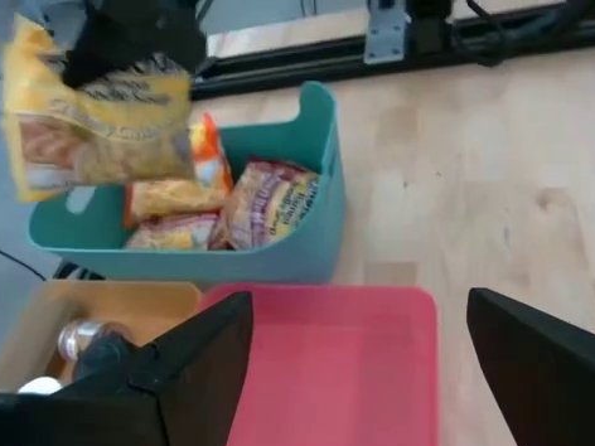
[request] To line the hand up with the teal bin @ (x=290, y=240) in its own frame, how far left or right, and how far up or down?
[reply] Left by 3.1 cm, then down by 4.6 cm
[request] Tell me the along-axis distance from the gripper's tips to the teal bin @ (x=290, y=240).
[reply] Approx. 16.6 cm
